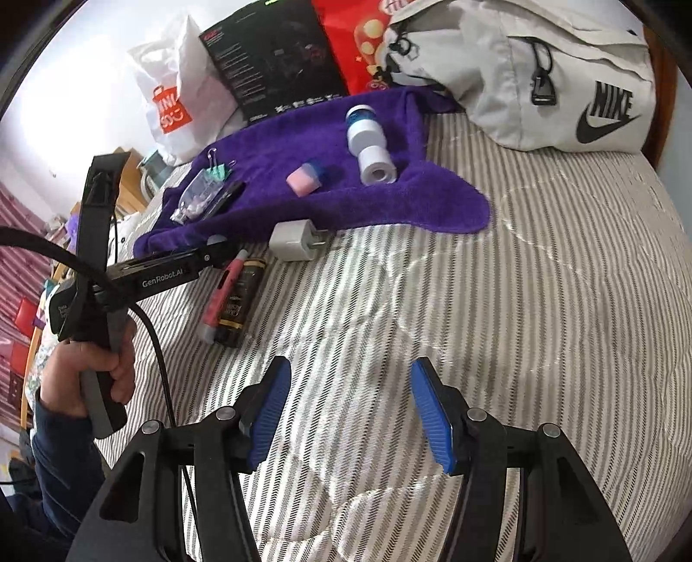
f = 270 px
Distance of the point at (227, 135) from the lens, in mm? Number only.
411
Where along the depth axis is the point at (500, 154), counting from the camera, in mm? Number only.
210
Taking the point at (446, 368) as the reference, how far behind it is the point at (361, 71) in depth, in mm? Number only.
133
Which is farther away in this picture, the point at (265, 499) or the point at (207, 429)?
point at (265, 499)
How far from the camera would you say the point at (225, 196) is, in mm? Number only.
276
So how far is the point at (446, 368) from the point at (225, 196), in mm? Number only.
292
